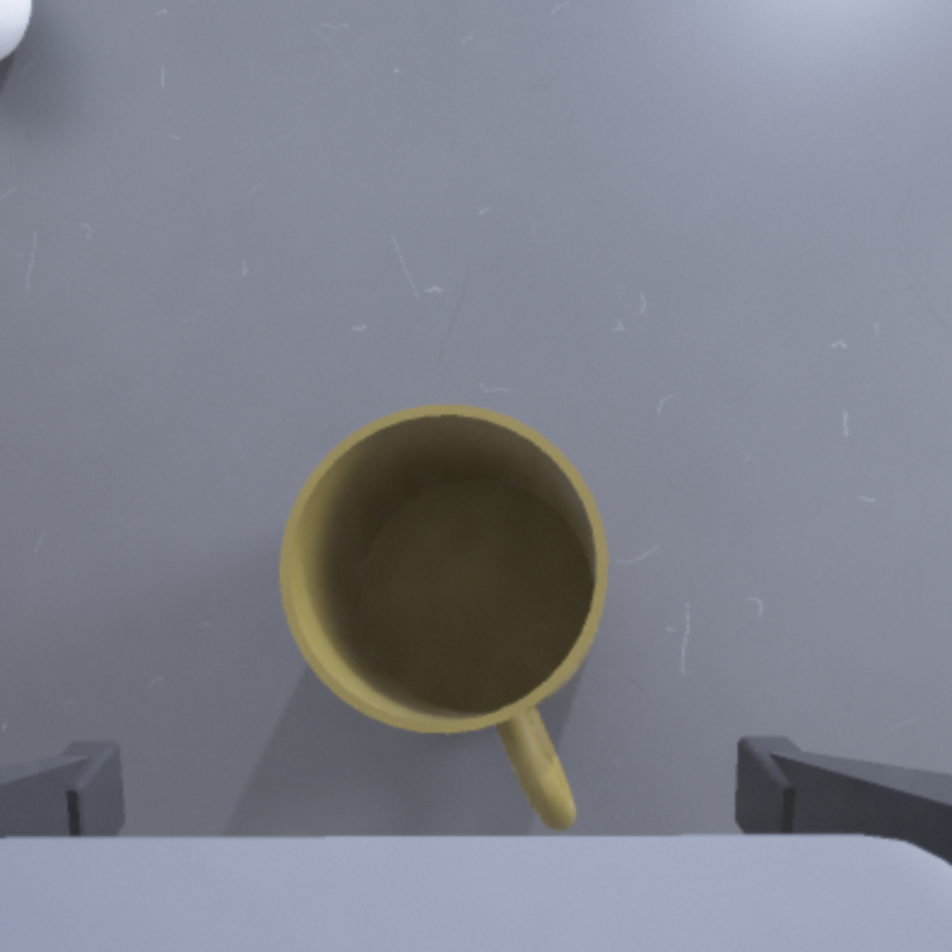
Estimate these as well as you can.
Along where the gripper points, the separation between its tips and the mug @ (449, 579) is 23.0 cm.
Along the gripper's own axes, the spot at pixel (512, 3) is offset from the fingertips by 3.3 cm to the right, 19.9 cm up and 29.3 cm forward.
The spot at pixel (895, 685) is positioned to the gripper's right.
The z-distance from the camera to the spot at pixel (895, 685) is 34.6 cm.
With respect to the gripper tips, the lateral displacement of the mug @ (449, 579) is 1.0 cm to the right.
